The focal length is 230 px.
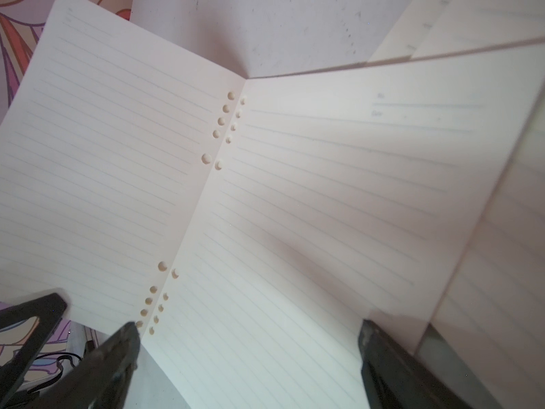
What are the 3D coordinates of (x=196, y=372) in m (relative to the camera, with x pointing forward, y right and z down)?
(0.168, -0.058, 0.118)

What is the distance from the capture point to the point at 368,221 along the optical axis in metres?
0.105

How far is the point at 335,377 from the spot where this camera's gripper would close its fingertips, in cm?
4.6

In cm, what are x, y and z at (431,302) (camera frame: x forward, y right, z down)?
(9.0, 5.8, 3.4)

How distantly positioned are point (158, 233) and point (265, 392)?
0.128 metres

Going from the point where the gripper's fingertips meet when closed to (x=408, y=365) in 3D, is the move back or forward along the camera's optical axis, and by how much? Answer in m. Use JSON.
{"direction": "back", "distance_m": 0.022}

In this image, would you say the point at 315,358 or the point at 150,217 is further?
the point at 150,217

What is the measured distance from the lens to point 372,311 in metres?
0.102

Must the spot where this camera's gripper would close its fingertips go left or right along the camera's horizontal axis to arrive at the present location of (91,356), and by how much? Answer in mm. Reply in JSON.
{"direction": "left", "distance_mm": 51}

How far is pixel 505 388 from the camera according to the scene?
78 mm

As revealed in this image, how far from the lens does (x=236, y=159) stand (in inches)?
6.66

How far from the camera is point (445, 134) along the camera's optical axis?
89 mm

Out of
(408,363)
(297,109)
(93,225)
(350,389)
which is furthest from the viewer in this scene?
(93,225)

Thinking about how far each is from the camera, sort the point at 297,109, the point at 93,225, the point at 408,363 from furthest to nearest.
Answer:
the point at 93,225
the point at 297,109
the point at 408,363

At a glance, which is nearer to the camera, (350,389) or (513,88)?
(513,88)

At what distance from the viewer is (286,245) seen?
13.2cm

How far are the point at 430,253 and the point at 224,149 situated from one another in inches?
5.64

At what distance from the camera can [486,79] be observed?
0.084m

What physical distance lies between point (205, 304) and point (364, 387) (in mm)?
116

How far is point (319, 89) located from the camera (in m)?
0.129

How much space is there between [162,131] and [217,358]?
0.158m

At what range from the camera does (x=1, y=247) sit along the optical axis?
0.474 ft

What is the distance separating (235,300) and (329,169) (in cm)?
9.8

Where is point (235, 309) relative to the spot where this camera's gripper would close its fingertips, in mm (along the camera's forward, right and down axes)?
(55, -17, 14)

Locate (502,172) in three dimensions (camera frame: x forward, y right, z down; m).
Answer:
(0.082, 0.075, -0.010)
